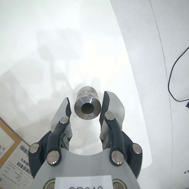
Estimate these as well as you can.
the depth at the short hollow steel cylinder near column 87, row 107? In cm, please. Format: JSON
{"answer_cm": 11.0}
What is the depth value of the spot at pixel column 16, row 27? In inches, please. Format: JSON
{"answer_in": 4.5}
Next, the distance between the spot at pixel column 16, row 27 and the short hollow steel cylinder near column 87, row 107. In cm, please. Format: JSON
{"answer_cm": 16.3}
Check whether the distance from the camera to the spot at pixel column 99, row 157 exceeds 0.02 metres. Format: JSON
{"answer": true}
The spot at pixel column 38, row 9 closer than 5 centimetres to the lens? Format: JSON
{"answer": false}
